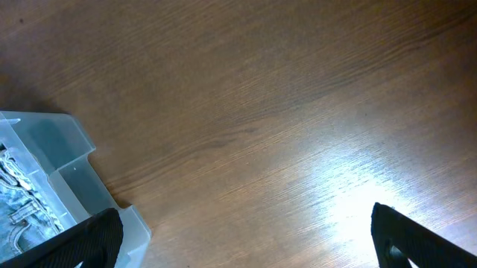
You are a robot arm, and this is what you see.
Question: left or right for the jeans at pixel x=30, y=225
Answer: left

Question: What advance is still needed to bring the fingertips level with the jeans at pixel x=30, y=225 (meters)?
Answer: 0.14 m

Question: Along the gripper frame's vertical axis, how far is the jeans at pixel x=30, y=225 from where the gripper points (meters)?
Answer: down 0.14 m

